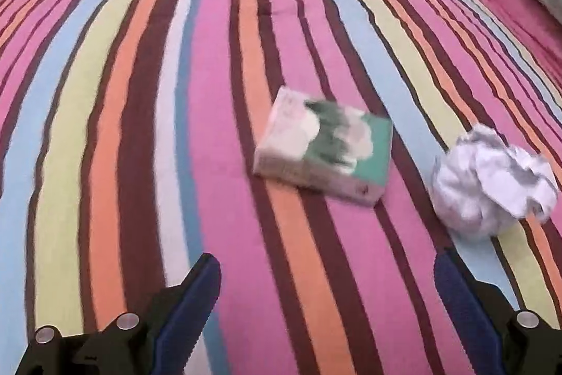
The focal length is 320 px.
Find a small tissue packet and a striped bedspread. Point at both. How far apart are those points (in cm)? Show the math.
Small tissue packet: at (319, 144), depth: about 16.4 cm
Striped bedspread: at (88, 118), depth: about 16.1 cm
Offset in the image plane: about 15.0 cm
Depth offset = 16.4 - 16.1 = 0.3 cm
Total distance = sqrt(offset in the image plane^2 + depth offset^2) = sqrt(15.0^2 + 0.3^2) = 15.0 cm
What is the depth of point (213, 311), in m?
0.128
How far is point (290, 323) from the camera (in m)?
0.134
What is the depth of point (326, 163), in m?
0.160
